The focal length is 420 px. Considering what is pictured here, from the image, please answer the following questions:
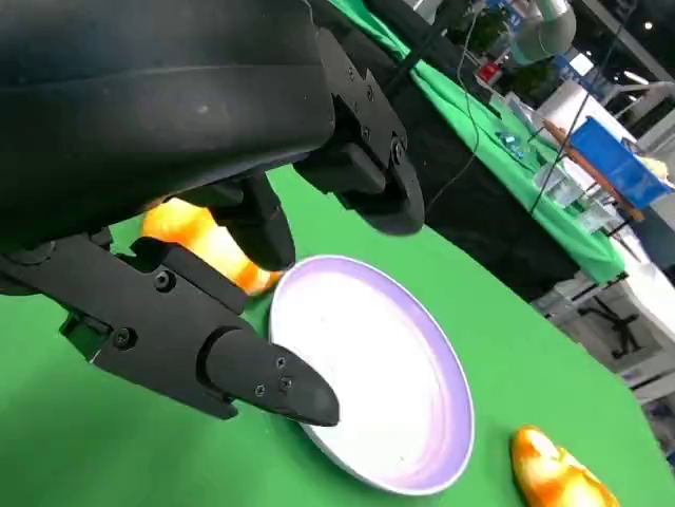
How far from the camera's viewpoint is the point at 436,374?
377 millimetres

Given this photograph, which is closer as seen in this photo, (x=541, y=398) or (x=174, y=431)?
(x=174, y=431)

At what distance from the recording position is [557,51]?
1.370 m

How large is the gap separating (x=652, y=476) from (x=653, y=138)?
4.069 feet

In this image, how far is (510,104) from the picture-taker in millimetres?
1643

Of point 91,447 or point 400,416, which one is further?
point 400,416

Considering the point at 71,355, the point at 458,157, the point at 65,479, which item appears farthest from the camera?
the point at 458,157

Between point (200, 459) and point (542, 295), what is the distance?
37.68 inches

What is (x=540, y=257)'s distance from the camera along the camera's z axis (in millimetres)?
948

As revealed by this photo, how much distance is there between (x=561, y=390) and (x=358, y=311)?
1.070 feet

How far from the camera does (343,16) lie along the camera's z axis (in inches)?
31.74

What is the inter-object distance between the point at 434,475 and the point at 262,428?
13.2 centimetres

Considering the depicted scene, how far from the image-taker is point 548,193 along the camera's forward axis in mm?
919

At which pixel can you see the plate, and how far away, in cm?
(381, 381), 33.7 cm

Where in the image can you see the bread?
(205,243)

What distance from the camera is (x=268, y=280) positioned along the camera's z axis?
30.5 cm

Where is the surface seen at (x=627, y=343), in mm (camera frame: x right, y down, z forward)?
(2052, 644, 2972)

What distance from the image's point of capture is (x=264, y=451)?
24.1cm

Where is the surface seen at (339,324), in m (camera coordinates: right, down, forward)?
(-0.004, 0.059, 0.352)
